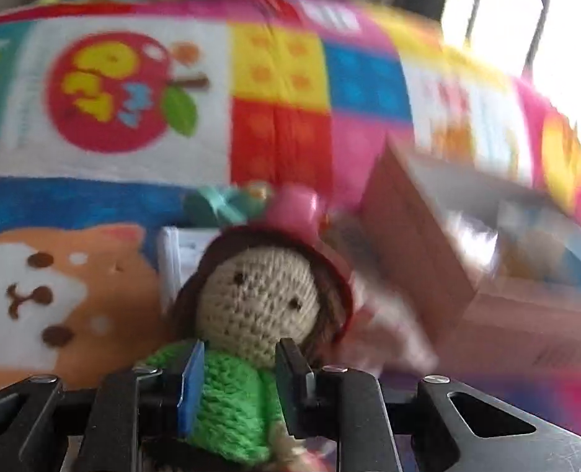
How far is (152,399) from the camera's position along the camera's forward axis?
91 millimetres

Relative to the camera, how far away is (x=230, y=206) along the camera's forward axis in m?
0.316

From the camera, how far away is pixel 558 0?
2.189 m

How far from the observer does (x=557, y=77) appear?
2336 mm

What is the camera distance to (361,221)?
39.2 centimetres

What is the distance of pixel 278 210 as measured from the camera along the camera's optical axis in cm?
31.7

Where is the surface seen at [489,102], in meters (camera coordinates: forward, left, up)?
(0.543, -0.260, 0.170)

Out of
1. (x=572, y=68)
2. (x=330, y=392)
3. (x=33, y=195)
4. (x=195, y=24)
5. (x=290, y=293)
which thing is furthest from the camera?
(x=572, y=68)

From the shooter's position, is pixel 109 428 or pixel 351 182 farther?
pixel 351 182

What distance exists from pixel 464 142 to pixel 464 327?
1.085ft

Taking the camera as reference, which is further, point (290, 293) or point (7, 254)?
point (7, 254)

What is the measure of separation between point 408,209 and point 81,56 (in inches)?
12.25

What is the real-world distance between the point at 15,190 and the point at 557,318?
0.386m

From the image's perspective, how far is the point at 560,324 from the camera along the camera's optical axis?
0.243m

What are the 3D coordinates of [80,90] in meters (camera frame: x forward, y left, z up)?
(0.359, 0.180, 0.127)

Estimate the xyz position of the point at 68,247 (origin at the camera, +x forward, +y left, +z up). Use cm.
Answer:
(26.8, 13.9, -0.7)

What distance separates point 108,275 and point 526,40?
297.9cm

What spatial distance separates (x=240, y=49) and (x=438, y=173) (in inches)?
8.71

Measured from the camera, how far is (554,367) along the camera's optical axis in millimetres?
267

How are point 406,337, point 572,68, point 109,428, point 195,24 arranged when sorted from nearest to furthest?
1. point 109,428
2. point 406,337
3. point 195,24
4. point 572,68

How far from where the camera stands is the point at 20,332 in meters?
0.205

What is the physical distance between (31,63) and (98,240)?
0.205 meters

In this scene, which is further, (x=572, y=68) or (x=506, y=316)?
(x=572, y=68)
